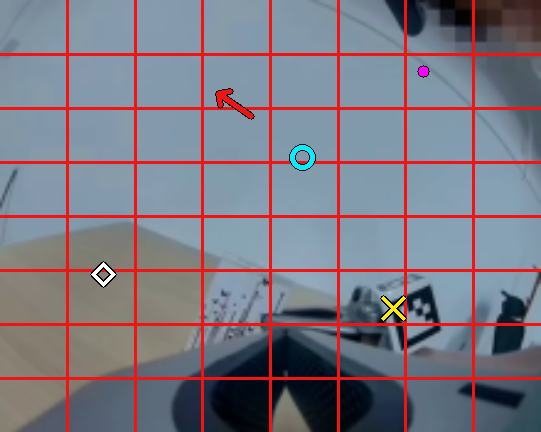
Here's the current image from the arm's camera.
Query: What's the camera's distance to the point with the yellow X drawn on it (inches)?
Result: 6.2 inches
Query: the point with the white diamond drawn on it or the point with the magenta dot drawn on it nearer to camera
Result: the point with the white diamond drawn on it
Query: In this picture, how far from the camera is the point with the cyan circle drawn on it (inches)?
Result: 30.6 inches
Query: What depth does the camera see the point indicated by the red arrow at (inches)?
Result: 29.1 inches
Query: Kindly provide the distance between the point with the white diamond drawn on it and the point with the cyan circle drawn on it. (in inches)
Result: 29.4 inches
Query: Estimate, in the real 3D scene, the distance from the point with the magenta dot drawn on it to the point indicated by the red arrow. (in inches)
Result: 41.3 inches
